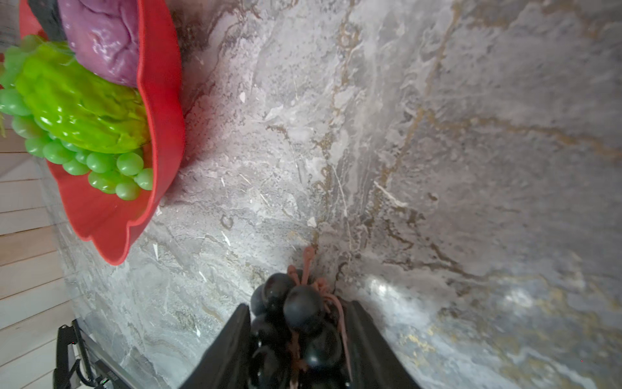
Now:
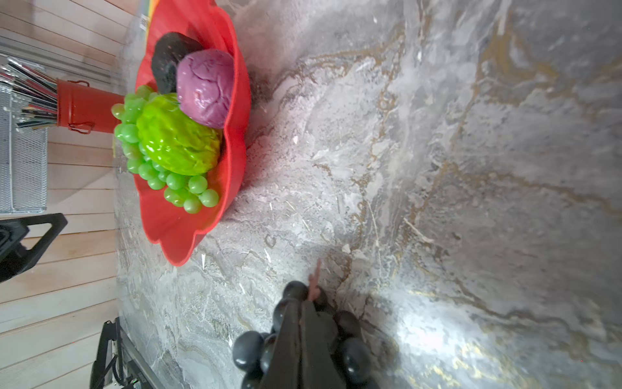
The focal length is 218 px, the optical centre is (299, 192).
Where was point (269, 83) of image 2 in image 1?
[201, 24]
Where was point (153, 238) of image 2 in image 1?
[83, 234]
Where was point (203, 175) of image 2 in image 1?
[136, 152]
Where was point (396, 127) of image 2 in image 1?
[362, 70]
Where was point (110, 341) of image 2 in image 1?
[70, 345]
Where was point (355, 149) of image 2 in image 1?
[314, 103]
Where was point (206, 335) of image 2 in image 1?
[172, 328]
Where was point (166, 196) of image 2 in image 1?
[92, 182]
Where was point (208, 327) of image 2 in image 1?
[173, 320]
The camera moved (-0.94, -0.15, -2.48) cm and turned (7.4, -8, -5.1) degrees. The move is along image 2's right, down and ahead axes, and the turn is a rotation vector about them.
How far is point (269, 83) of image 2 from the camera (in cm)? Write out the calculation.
Match in image 1: (201, 24)
Lens distortion: small, but non-square pixels can throw off triangulation
Depth ≈ 19.7 cm
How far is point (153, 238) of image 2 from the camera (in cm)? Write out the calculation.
Match in image 1: (83, 234)
Lens distortion: small
With the camera's turn undone = (83, 234) rotated by (-7.4, 8, 5.1) degrees = (128, 241)
Parallax in x = 128 − 153 = -25 px
Pixels from centre = 128 − 299 = -171 px
Depth = (focal length × move right − pixels from centre × move ahead) ÷ parallax = (218 × (-0.94) − (-171) × (-2.48)) ÷ (-25) = (-204.92 − 424.08) ÷ (-25) = -629 ÷ (-25) = 25.2 cm
